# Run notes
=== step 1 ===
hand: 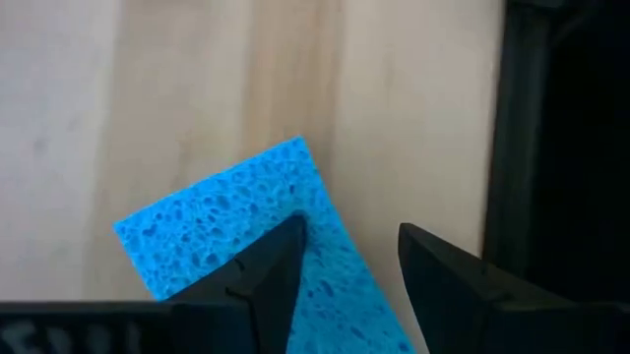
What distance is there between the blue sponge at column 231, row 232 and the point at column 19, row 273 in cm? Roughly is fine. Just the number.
7
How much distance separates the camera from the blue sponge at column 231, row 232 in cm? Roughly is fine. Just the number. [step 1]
9
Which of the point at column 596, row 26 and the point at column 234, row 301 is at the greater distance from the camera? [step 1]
point at column 596, row 26
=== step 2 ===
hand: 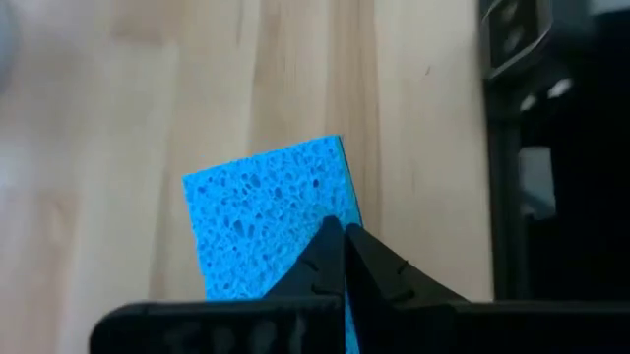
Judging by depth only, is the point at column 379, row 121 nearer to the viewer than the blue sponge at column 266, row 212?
no
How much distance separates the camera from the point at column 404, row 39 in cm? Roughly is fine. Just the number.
19
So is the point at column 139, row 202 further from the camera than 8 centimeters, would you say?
yes
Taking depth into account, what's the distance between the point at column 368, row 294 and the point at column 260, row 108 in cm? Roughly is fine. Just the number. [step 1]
7
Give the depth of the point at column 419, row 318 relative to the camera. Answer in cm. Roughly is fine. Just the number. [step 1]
9
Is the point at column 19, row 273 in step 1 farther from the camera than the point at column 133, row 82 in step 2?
no
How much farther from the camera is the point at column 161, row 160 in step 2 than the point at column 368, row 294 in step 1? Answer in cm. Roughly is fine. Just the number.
8
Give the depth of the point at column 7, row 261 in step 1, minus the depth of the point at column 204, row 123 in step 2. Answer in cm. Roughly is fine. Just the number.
-9
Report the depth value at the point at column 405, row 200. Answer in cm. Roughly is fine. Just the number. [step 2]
18
